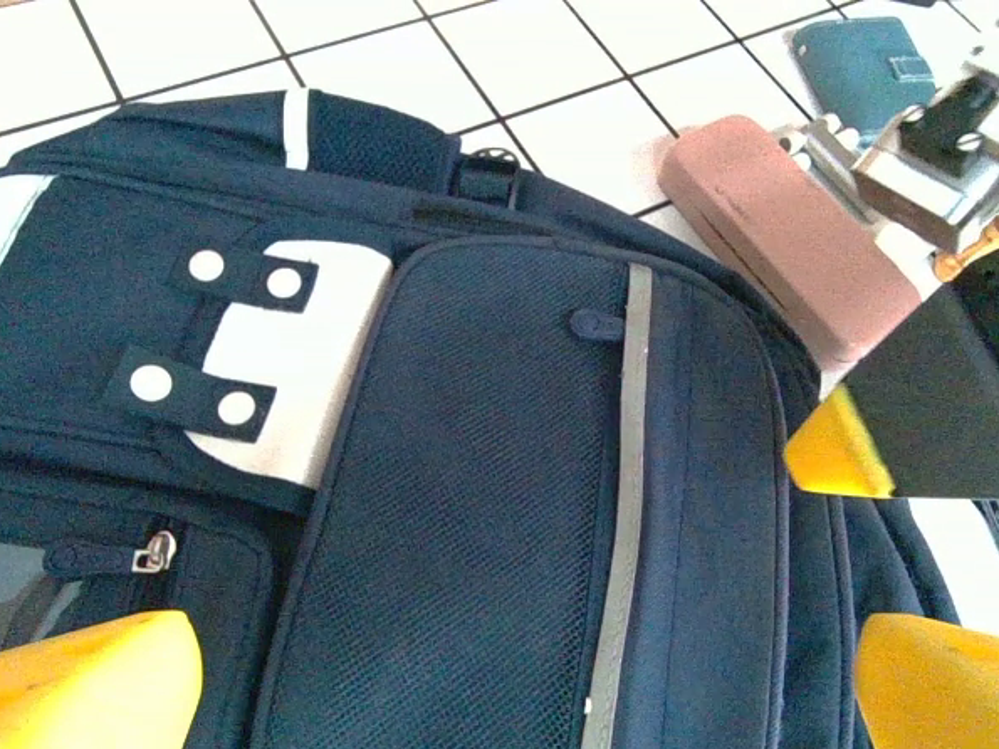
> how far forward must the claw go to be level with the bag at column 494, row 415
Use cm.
Approx. 16.1cm
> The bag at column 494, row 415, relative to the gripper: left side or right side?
Left
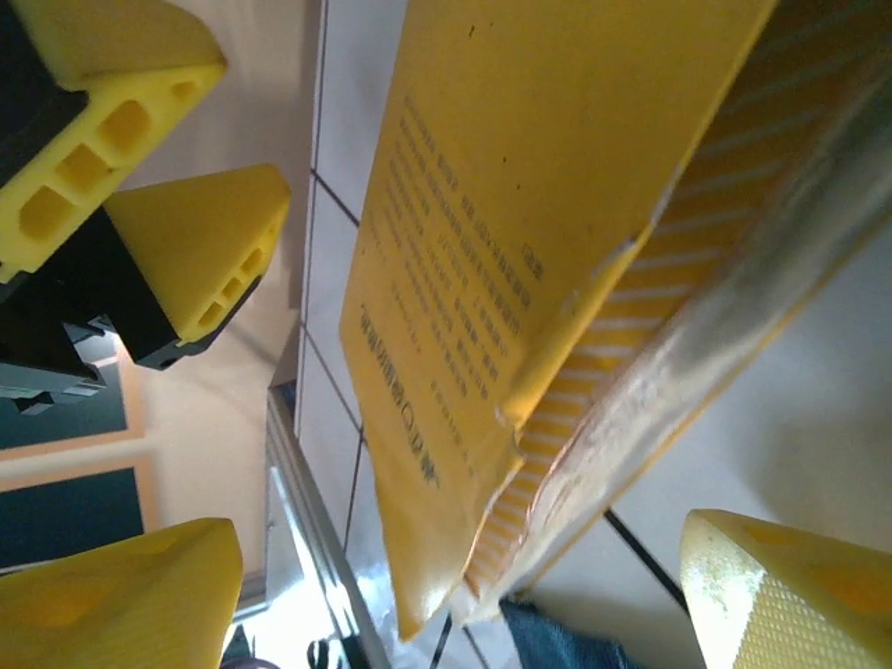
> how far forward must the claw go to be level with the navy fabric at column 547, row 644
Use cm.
Approx. 3.3cm
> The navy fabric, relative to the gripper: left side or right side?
Right
